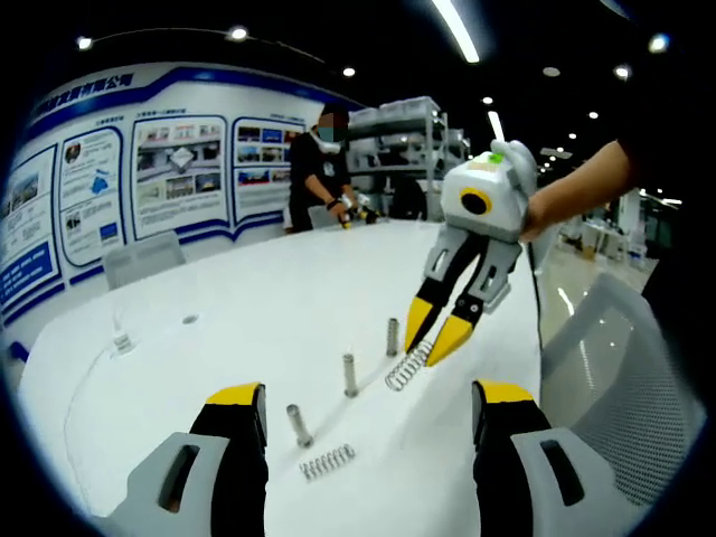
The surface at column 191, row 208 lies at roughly 1615mm from the camera.
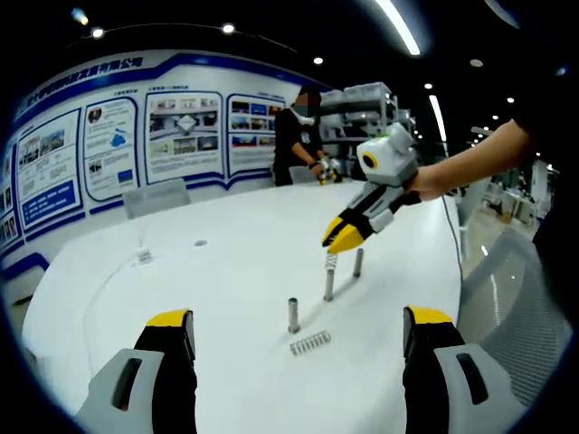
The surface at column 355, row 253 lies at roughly 439mm from the camera.
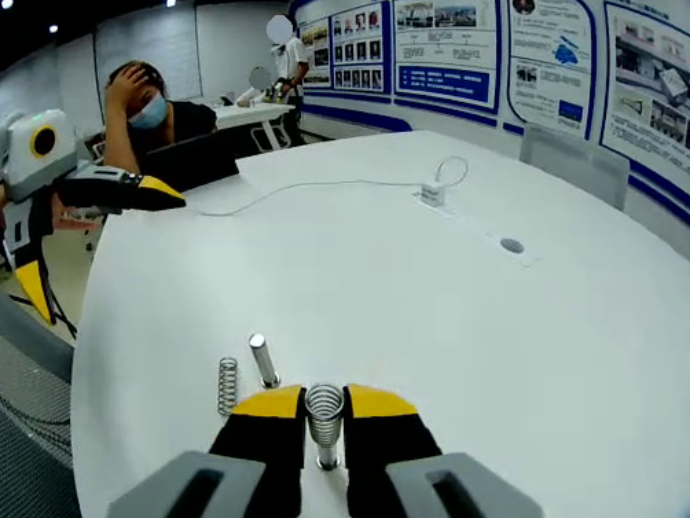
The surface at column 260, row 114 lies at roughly 1936mm from the camera.
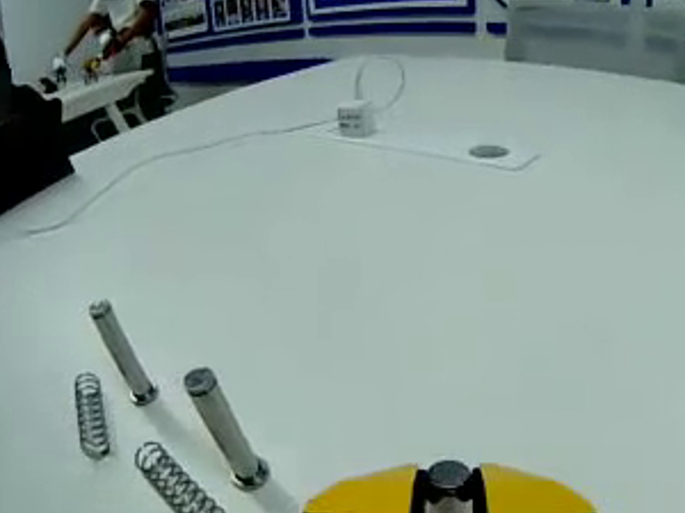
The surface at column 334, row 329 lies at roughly 260mm from the camera.
